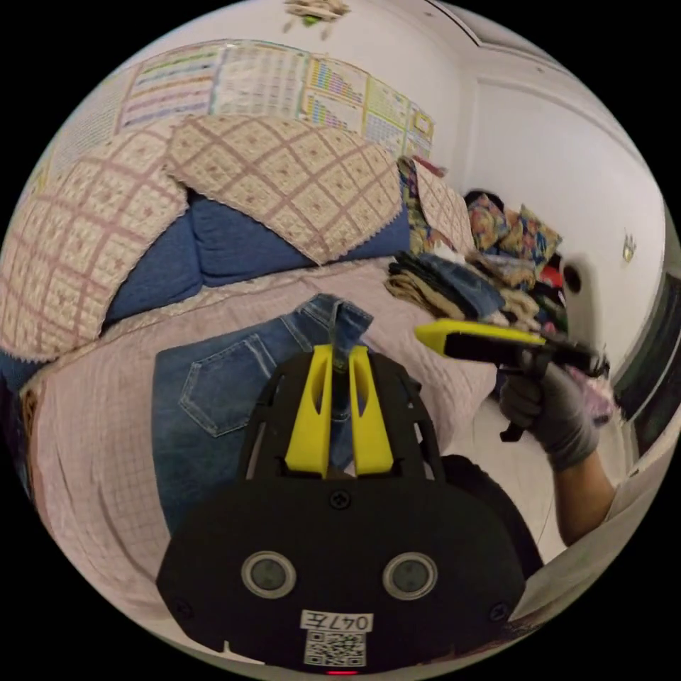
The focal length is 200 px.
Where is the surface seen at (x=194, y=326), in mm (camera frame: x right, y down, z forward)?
(-472, -63, 536)

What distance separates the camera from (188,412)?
0.33m

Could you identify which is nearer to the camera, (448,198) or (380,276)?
(380,276)

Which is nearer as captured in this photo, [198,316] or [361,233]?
[198,316]

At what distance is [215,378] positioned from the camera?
1.320 feet

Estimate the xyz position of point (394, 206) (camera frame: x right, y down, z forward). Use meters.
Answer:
(0.357, -0.956, 1.145)

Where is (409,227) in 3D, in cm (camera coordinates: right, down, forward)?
(54.4, -96.2, 140.3)

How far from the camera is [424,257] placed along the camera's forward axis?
1.00 metres

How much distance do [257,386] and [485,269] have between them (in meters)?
1.41

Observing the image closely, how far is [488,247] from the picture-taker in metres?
2.07

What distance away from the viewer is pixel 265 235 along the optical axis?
0.74 m

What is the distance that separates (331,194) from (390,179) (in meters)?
0.58

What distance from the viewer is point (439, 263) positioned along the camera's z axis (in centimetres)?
98.8

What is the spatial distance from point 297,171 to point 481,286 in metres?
1.10

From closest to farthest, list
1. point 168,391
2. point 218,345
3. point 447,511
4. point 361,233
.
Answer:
point 447,511 → point 168,391 → point 218,345 → point 361,233

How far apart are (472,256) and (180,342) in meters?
1.66

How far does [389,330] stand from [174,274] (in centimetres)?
84.1

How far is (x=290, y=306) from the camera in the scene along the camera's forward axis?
68.0cm

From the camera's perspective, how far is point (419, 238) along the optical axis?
1456 mm

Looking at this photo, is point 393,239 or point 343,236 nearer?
point 343,236

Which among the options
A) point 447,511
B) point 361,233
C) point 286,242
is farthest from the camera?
point 361,233

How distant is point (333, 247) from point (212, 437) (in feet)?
3.13

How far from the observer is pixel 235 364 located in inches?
17.57
